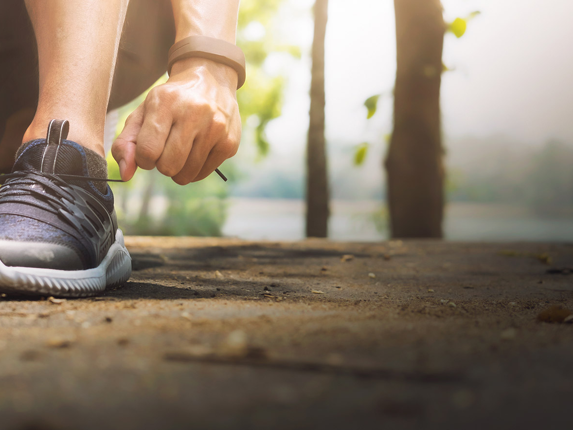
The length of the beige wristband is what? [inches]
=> My estimate is 3 inches.
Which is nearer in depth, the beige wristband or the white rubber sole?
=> Closer: the white rubber sole
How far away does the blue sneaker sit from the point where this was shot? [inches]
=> I'd say 22 inches.
